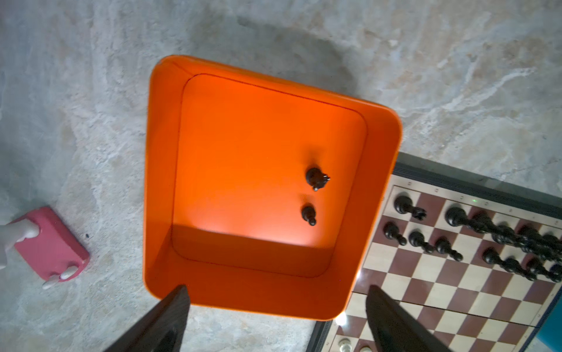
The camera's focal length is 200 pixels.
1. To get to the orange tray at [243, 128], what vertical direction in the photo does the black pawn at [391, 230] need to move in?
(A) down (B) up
B
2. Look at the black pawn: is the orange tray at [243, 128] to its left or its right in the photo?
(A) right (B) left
B
